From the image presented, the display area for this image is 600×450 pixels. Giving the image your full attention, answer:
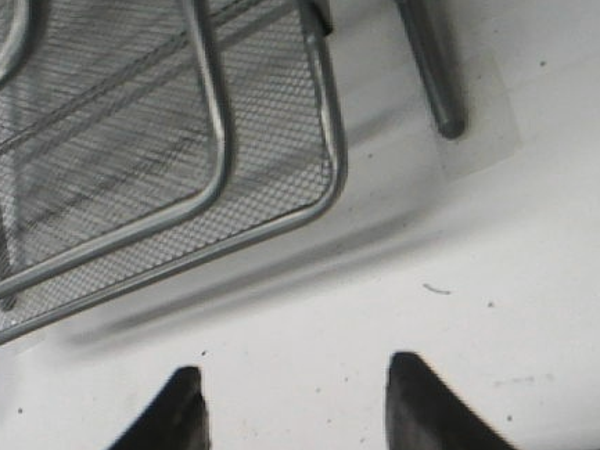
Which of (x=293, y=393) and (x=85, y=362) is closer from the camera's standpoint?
(x=293, y=393)

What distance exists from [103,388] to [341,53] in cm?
20.7

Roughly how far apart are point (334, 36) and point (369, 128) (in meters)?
0.048

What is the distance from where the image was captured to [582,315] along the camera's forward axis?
22.4 centimetres

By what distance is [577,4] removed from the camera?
240 millimetres

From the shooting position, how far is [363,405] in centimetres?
26.5

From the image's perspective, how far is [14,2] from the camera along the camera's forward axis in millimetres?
142

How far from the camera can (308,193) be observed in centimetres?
24.3

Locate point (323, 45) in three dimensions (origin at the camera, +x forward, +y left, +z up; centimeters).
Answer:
(21.5, -0.7, 5.7)

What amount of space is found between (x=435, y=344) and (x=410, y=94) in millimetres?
98

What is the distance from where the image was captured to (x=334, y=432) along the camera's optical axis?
270 millimetres

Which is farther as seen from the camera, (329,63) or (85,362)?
(85,362)

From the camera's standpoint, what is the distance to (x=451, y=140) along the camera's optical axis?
10.21 inches

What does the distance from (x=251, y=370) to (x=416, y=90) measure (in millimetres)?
138

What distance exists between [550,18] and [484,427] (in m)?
0.197

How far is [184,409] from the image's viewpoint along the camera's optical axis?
9.4cm

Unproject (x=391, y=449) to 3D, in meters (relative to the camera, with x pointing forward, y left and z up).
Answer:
(0.106, -0.014, -0.035)

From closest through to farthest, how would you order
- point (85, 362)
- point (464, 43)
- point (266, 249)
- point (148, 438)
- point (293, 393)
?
point (148, 438), point (464, 43), point (293, 393), point (266, 249), point (85, 362)

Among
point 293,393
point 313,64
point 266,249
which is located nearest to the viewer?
point 313,64

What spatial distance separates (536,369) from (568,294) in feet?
0.089

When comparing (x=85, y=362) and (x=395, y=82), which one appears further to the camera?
(x=85, y=362)

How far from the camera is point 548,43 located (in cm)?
24.4

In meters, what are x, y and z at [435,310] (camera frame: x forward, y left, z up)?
(0.253, -0.050, -0.032)
